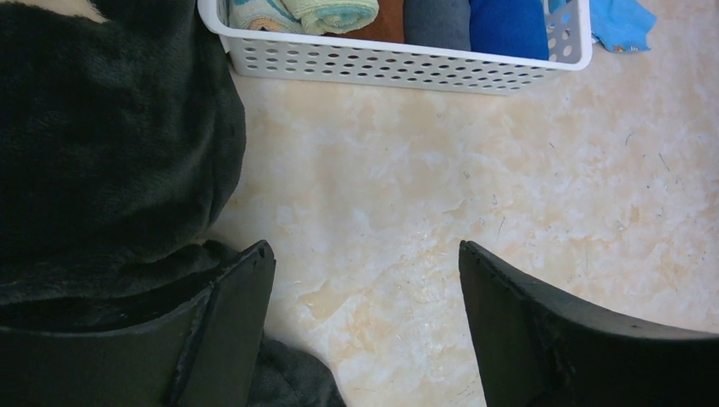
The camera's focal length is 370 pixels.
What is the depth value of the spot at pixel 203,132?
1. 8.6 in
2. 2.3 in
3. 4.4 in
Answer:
1
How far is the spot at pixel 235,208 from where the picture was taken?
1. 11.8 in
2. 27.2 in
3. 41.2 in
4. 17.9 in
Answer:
1
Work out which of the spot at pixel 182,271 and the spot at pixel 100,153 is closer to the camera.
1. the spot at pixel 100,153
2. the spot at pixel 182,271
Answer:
1
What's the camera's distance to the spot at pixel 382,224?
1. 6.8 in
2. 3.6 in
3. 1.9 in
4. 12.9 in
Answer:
4
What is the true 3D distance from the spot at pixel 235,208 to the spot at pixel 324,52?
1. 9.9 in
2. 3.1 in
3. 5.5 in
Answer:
3
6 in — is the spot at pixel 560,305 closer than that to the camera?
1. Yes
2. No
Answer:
1
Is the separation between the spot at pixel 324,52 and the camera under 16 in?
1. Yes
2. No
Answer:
1
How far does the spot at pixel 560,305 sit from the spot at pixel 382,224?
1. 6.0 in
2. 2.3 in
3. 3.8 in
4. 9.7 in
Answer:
4
